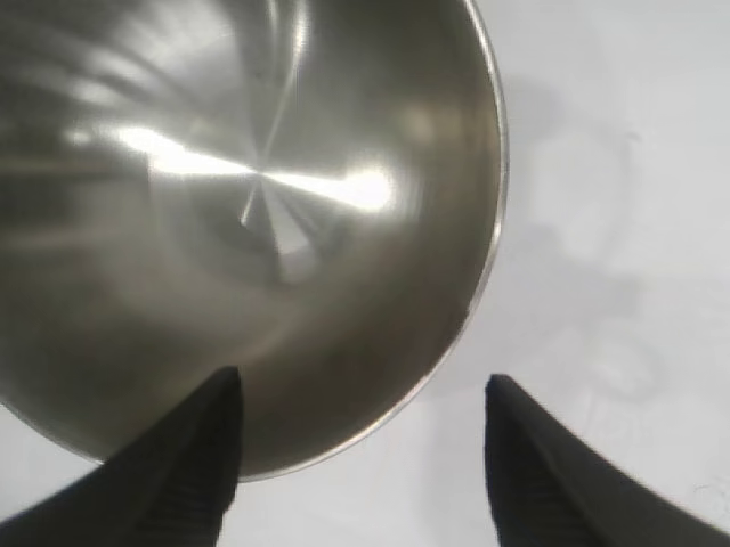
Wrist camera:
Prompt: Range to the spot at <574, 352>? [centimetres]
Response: 25.6 centimetres

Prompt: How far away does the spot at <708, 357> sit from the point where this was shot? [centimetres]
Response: 24.5 centimetres

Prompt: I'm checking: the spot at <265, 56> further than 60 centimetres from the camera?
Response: No

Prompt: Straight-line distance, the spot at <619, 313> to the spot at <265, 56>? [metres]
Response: 0.185 metres

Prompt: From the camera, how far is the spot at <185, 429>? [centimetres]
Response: 9.3 centimetres

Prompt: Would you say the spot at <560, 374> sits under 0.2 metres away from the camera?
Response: No

